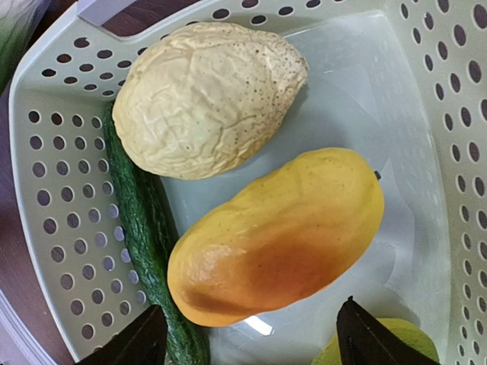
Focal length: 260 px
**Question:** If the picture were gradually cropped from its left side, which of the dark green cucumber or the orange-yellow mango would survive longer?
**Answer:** the orange-yellow mango

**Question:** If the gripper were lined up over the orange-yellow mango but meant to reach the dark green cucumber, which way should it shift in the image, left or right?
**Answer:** left

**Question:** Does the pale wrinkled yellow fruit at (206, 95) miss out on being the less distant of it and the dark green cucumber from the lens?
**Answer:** no

